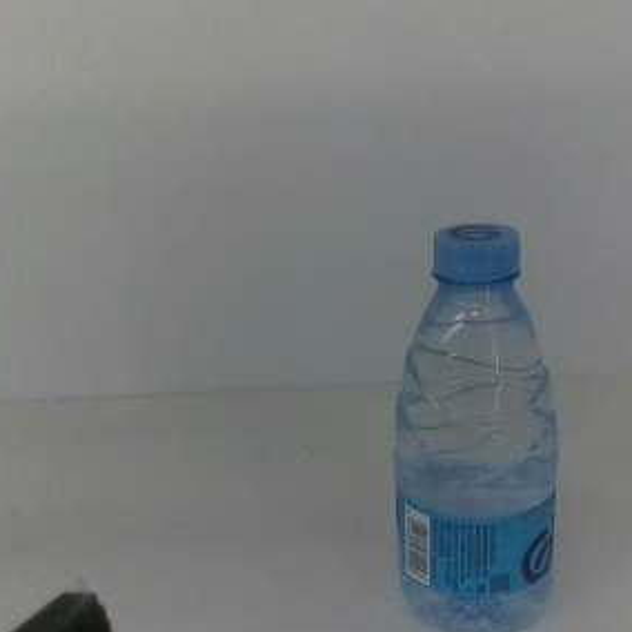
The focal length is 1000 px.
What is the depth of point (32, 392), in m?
0.66
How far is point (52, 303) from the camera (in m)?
0.63
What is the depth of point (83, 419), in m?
0.63
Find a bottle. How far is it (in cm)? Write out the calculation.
Pixel: (479, 455)
Opposite edges: (397, 430), (555, 430)
Size in pixels = 555 - 397 = 158 px
Actual size ≈ 6.3 cm
Depth = focal length * actual size / size in pixels = 1000 * 6.3 / 158 = 39.9 cm
